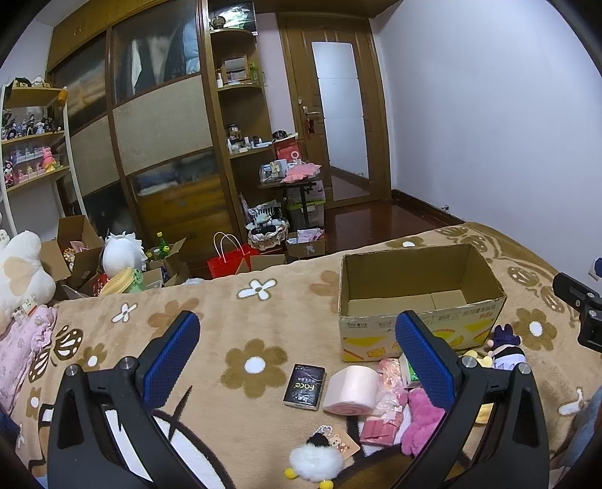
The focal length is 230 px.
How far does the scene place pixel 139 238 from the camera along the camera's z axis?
52.99 inches

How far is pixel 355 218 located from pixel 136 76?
2.077 meters

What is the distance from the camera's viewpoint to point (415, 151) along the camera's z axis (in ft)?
5.719

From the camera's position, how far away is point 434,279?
0.374m

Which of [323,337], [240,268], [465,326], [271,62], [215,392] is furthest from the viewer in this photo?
[271,62]

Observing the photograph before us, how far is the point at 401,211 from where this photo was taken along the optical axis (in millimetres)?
2014

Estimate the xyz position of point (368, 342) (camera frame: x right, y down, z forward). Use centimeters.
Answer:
(9.5, 13.1, 28.5)

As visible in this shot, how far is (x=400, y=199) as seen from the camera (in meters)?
2.179

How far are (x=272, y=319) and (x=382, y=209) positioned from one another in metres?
1.942

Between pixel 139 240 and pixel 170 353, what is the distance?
3.661 feet

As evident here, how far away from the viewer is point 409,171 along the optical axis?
1929 mm

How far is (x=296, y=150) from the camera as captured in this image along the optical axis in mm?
1745

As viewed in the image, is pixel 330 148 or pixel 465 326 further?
pixel 330 148

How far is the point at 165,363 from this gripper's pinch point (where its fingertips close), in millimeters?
80

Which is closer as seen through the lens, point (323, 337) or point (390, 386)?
point (390, 386)

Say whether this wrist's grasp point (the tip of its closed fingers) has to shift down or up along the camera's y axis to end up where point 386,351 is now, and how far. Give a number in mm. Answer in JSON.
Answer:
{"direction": "down", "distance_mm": 117}

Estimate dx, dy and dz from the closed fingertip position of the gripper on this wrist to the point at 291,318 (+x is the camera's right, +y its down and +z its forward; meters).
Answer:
(-0.011, 0.105, 0.297)

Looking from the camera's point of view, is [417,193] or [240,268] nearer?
[240,268]

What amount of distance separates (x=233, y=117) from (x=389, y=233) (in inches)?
55.72

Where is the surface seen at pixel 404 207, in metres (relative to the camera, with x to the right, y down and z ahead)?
(1.036, -0.371, 2.077)

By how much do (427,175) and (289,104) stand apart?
132.1cm

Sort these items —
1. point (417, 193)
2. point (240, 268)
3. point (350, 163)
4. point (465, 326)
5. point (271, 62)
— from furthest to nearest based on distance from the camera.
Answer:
point (350, 163) > point (417, 193) > point (271, 62) > point (240, 268) > point (465, 326)

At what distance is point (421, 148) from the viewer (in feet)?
5.415

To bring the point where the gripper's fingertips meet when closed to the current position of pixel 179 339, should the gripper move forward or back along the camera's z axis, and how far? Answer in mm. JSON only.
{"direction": "back", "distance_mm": 50}

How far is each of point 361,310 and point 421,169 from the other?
1833mm

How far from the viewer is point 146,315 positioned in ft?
1.555

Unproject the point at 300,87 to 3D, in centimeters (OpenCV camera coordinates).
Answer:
(2.5, -136.0, 165.9)
